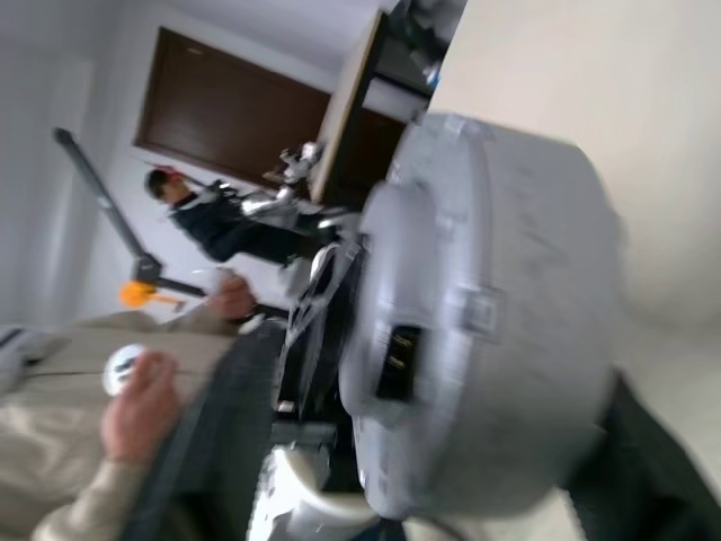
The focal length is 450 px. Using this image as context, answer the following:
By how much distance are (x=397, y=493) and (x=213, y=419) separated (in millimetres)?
35

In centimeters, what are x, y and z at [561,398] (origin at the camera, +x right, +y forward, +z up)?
(3.1, 6.5, -2.0)

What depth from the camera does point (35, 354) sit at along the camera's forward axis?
83.1 centimetres

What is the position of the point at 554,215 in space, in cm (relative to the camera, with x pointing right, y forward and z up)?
(3.2, 6.9, 0.8)

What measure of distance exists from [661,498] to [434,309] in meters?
0.04

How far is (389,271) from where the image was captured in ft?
0.25

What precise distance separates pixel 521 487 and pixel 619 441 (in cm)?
1.7

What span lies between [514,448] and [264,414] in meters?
0.04

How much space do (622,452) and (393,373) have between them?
3.6 cm

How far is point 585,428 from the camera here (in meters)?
0.07

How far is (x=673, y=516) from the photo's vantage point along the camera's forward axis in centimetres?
6.3

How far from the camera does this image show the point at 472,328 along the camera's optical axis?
6.3cm

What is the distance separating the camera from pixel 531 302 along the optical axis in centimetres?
6.4

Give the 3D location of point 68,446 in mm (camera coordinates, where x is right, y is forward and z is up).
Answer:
(-425, 656, -271)

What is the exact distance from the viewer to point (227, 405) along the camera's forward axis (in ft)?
0.24

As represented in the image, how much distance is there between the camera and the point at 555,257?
0.07m

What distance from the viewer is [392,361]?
76mm

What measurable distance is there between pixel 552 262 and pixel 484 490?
0.04 metres
